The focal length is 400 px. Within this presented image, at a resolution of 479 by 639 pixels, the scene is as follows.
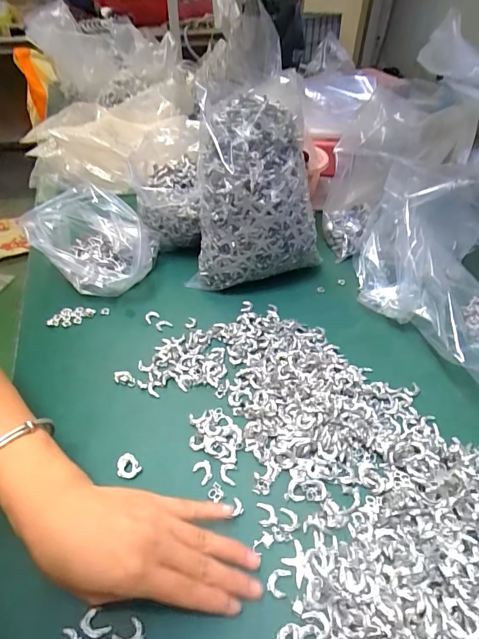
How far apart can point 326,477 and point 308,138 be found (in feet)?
1.828

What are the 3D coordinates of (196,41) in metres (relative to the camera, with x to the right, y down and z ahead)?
(-0.170, -1.099, 1.576)

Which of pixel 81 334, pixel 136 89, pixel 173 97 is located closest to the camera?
pixel 81 334

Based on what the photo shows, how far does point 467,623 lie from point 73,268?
49.6 cm

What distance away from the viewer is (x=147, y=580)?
0.246m

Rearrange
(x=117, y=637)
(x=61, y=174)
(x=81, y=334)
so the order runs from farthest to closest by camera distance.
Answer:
(x=61, y=174), (x=81, y=334), (x=117, y=637)

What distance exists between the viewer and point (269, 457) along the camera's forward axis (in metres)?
0.356

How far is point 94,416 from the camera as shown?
0.397m

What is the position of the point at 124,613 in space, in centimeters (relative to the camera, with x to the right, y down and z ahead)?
(-7.8, 19.8, 26.9)

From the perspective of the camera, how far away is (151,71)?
1.028 meters

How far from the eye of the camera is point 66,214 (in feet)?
1.744

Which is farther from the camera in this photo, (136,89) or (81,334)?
(136,89)

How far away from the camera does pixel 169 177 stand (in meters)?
0.543

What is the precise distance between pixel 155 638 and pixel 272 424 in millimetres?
181

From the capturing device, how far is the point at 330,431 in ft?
1.201

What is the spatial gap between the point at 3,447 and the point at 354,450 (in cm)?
28.4

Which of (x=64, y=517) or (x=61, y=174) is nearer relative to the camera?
(x=64, y=517)

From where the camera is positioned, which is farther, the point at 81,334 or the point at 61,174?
the point at 61,174

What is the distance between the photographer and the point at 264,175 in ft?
1.461

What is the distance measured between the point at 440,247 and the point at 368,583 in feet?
1.495

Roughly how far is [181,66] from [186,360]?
95.9cm

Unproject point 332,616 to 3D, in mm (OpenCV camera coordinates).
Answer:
(62, 198, 266)

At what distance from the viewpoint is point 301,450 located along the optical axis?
34.9cm
